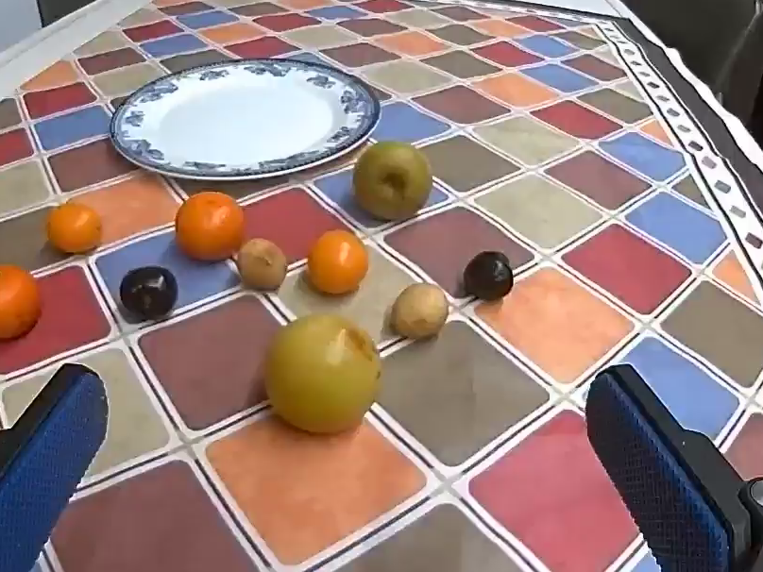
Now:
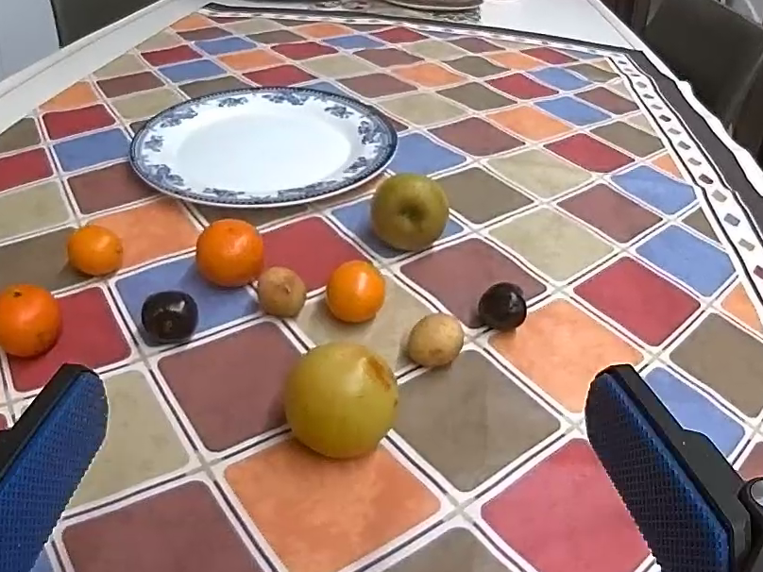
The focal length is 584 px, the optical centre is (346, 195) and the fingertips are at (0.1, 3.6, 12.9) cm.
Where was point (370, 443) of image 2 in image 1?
[354, 417]
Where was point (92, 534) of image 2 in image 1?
[72, 518]
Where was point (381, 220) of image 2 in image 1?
[364, 189]
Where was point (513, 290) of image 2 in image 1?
[499, 258]
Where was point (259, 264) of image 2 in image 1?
[239, 237]
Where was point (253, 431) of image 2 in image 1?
[234, 408]
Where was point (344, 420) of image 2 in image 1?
[326, 394]
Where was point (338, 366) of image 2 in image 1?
[319, 339]
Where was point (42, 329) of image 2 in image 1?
[21, 310]
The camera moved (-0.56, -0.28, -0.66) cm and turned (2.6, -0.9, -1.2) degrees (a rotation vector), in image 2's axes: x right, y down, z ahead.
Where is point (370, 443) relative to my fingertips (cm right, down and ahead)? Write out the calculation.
Same point in image 1: (354, 417)
Lens distortion: too large to triangulate
Estimated depth: about 22.3 cm
Right of the camera: about 1.0 cm
Down from the camera: about 10.1 cm
Offset = (right, down, depth) - fingertips = (1.0, 10.1, 22.3) - (0.1, 3.6, 12.9) = (0.9, 6.5, 9.4) cm
Would closing now pinch that exact spot? no
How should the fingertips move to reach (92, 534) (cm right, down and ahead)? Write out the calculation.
Same point in image 1: (72, 518)
Lens distortion: too large to triangulate
Estimated depth: about 19.1 cm
Right of the camera: about -10.3 cm
Down from the camera: about 13.7 cm
Offset = (right, down, depth) - fingertips = (-10.3, 13.7, 19.1) - (0.1, 3.6, 12.9) = (-10.4, 10.1, 6.2) cm
Would closing now pinch that exact spot? no
